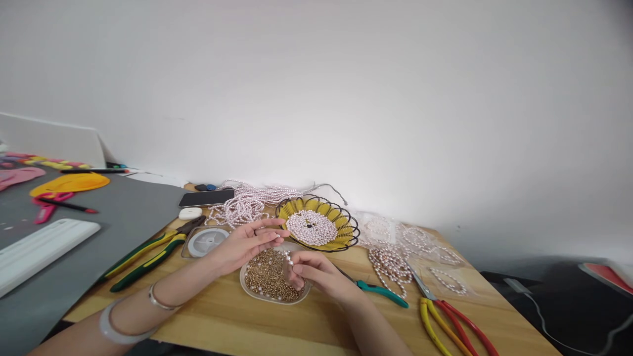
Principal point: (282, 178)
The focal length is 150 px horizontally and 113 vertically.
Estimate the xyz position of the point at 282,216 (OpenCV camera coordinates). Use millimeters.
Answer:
(-1, 134, 415)

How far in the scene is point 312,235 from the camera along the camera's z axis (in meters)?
0.389

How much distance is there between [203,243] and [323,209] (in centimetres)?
33.4

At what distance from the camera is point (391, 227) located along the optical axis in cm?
46.3

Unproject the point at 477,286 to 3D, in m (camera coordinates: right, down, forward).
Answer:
(0.451, 0.333, 0.358)

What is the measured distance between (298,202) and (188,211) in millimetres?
303

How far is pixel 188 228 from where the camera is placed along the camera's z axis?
1.175 feet

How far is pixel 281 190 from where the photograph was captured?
478mm

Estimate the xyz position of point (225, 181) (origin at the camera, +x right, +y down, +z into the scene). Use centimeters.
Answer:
(-19.7, 1.4, 53.1)

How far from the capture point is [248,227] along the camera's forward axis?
11.17 inches

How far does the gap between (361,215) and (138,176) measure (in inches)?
29.98

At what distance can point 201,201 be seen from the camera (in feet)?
3.284

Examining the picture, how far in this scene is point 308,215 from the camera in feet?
1.493

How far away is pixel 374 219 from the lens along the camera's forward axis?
1.586 ft

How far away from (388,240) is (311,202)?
0.243 m

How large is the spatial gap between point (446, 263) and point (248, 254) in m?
0.516

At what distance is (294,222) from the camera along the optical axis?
0.419m
